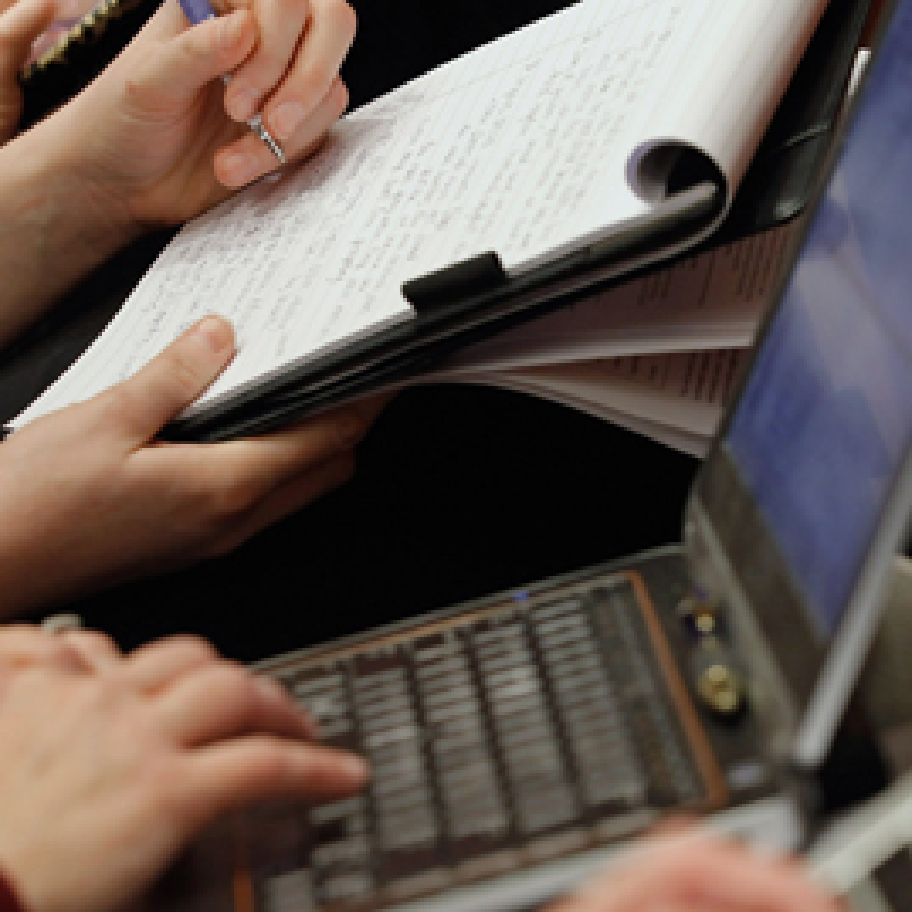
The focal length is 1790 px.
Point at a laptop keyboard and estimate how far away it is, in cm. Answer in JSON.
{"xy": [479, 754], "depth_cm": 55.1}
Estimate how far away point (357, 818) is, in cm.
54.1
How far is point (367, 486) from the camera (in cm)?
77.6
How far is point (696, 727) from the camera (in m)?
0.54
